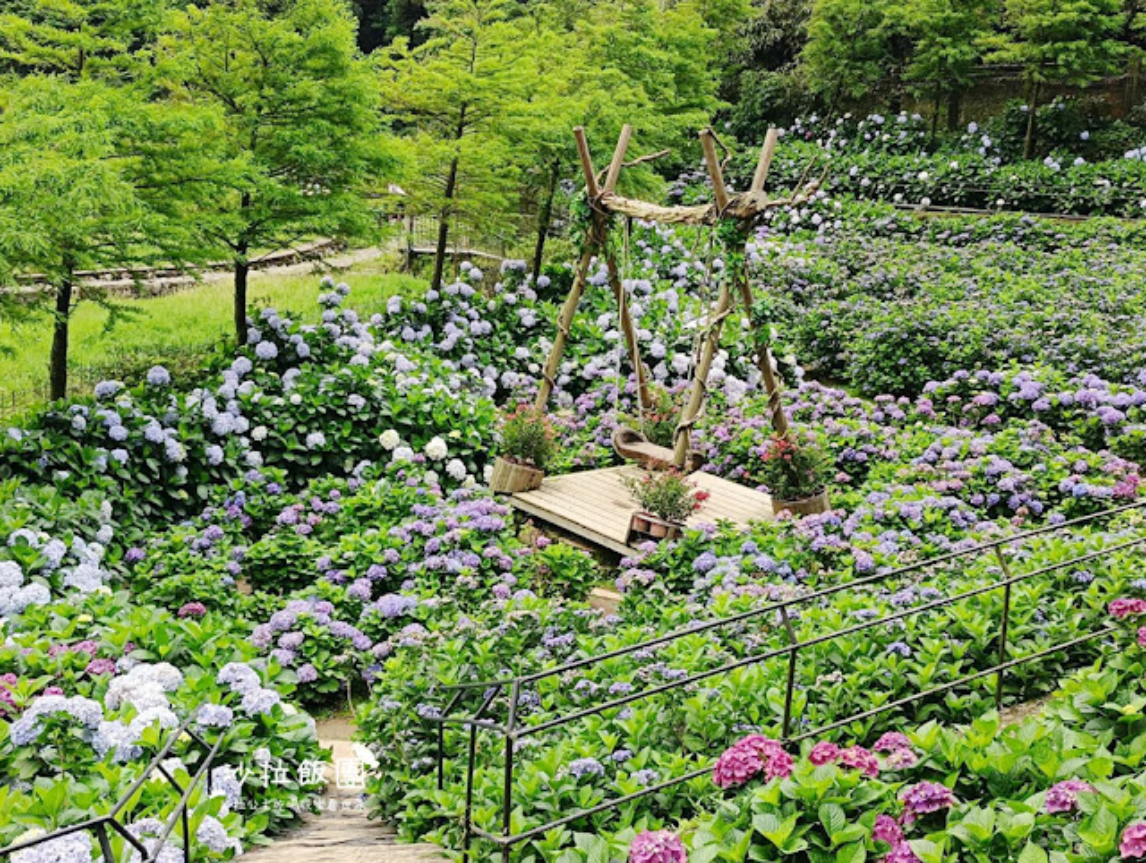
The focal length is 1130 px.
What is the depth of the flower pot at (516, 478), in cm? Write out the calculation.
Edges: (490, 476), (544, 476)
Actual size ≈ 37.5 cm
Size in the image = 544 - 490 = 54 px
Depth = focal length · actual size / size in the image = 1130 · 37.5 / 54 = 784.7 cm
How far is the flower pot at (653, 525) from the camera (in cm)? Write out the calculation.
Edges: (630, 519), (681, 534)
Actual size ≈ 32.1 cm
Size in the image = √((681 - 630)² + (534 - 519)²) = 53 px
Depth = focal length · actual size / size in the image = 1130 · 32.1 / 53 = 684.4 cm
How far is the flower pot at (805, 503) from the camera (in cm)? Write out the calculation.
Edges: (772, 509), (829, 499)
Actual size ≈ 37.3 cm
Size in the image = √((829 - 772)² + (509 - 499)²) = 58 px
Depth = focal length · actual size / size in the image = 1130 · 37.3 / 58 = 726.7 cm
